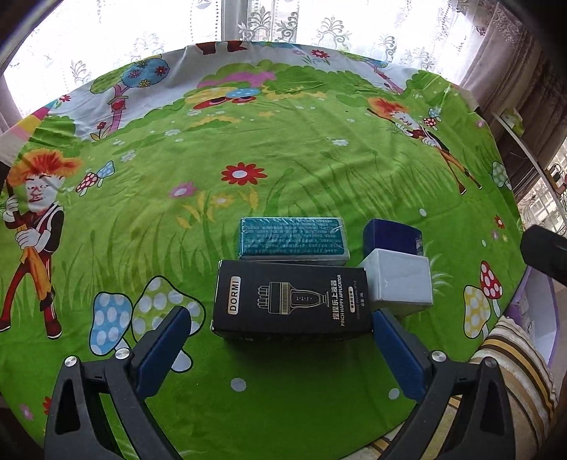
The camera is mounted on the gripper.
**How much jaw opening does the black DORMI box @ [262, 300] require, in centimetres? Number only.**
3.9

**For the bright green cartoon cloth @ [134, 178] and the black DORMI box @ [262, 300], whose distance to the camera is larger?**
bright green cartoon cloth

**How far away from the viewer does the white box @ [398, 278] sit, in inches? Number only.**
4.6

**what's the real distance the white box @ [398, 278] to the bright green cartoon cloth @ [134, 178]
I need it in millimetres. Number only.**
251

